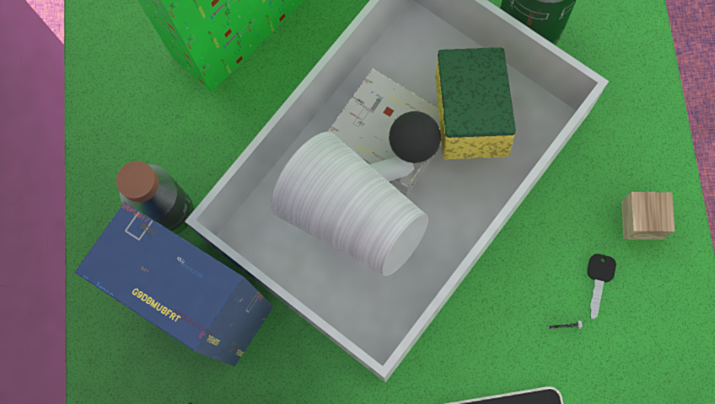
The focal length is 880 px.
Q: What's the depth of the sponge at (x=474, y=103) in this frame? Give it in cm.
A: 71.5
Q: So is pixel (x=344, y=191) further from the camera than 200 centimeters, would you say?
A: no
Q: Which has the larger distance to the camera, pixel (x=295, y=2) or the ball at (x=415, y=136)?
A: pixel (x=295, y=2)
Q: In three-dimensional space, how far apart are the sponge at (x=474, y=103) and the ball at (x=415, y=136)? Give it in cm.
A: 5.9
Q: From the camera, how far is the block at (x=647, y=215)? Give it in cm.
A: 72.8
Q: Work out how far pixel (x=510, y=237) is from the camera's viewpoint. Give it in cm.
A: 76.2
